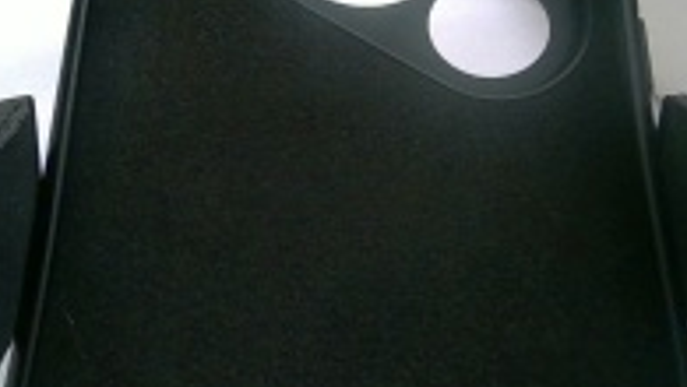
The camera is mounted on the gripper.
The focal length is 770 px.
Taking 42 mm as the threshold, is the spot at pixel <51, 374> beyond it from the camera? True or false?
True

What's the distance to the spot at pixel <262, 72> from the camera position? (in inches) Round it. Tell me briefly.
The distance between the lens and the spot at pixel <262, 72> is 4 in.

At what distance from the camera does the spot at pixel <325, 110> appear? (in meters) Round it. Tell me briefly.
From where the picture was taken, the spot at pixel <325, 110> is about 0.10 m away.

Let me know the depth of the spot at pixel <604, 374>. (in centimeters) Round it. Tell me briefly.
From where the picture was taken, the spot at pixel <604, 374> is about 9 cm away.

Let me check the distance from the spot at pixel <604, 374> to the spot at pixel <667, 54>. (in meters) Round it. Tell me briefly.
Going straight from the spot at pixel <604, 374> to the spot at pixel <667, 54> covers 0.25 m.

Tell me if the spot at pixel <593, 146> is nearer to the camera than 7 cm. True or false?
False

